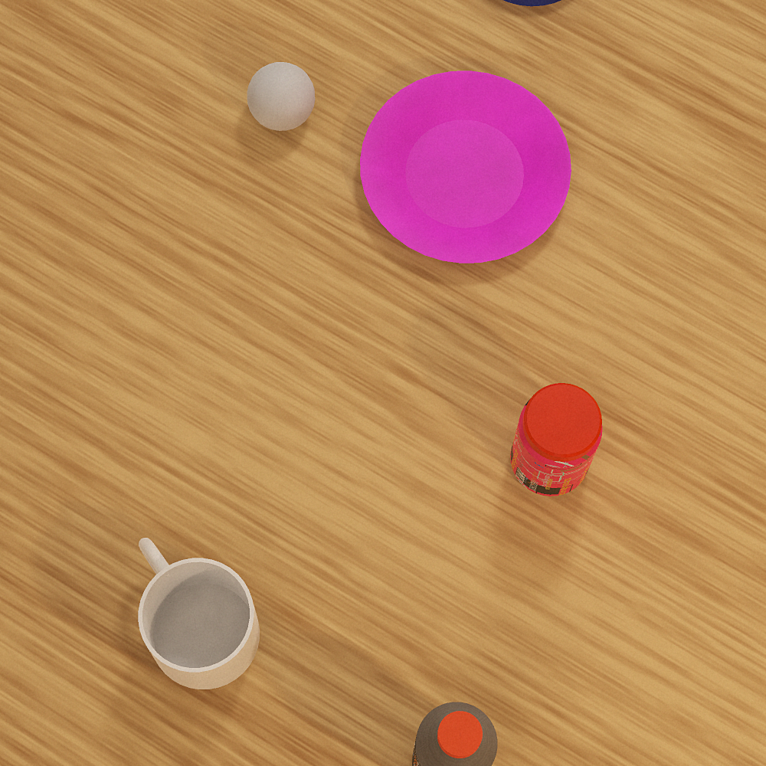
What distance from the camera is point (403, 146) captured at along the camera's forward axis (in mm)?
1542

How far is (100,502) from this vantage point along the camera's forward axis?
1.450 metres

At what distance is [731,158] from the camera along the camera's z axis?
1549 millimetres

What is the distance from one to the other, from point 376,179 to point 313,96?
86 millimetres

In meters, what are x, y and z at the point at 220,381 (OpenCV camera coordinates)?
(-0.130, -0.002, 1.483)

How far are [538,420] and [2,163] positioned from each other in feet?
1.689

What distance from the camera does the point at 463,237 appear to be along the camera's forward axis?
4.968ft

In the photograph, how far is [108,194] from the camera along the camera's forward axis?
60.37 inches

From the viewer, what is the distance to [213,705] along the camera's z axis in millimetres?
1400

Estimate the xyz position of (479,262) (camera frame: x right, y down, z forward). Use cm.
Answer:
(7.9, -9.8, 149.6)

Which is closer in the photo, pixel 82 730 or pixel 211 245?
pixel 82 730

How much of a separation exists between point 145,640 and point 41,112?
0.485 metres

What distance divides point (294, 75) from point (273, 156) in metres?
0.074

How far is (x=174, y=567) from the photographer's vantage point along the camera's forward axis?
135.5 centimetres

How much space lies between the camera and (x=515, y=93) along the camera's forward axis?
154.7 cm
